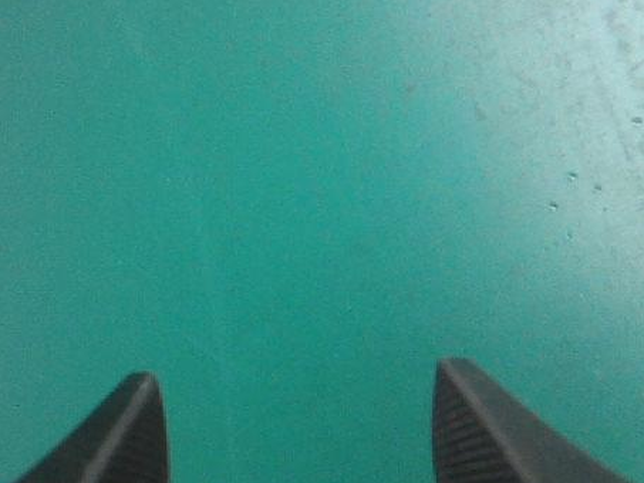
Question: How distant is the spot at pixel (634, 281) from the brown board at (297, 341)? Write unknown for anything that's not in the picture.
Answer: unknown

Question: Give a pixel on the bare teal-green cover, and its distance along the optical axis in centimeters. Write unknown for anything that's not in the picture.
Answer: (267, 141), 32.8 cm

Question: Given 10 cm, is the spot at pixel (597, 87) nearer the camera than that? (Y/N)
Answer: N

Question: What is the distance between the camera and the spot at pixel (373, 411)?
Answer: Around 29.9 cm

